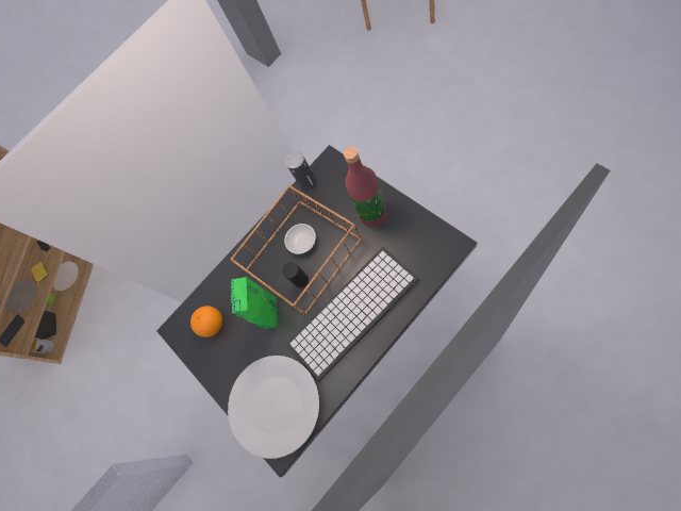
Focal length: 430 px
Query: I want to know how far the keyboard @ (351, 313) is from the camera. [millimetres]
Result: 1076
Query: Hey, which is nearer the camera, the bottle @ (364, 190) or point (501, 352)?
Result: bottle @ (364, 190)
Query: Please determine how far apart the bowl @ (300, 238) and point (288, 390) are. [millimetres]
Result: 408
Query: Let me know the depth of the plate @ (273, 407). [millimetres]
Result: 1051
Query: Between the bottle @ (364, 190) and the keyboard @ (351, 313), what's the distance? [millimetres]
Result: 313
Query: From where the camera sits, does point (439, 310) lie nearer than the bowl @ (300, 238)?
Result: no
